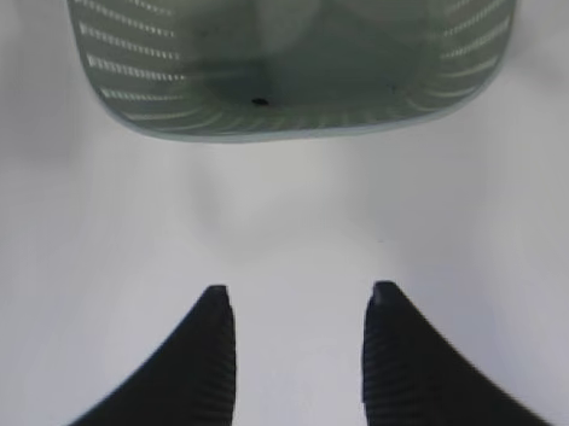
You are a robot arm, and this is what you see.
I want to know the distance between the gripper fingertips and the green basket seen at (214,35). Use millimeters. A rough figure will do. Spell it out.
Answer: One hundred ninety-six millimetres
